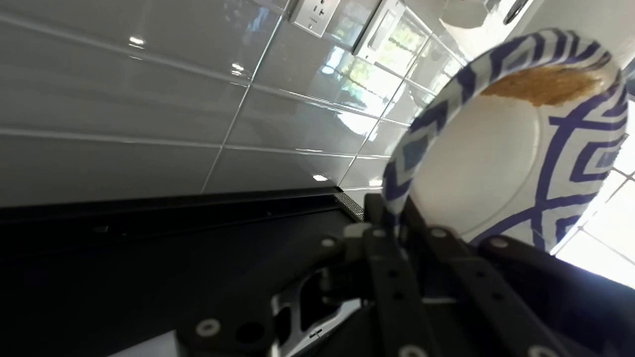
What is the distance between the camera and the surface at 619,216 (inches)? 108.0 in, roughly.
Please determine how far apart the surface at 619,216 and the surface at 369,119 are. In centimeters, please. Just about 291.7 cm.
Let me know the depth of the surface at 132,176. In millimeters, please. About 456 mm from the camera.
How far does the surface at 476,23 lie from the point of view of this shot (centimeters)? The depth is 62.7 cm.
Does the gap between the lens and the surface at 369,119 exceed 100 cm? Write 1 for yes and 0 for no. 0
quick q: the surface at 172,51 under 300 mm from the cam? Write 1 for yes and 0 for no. 0
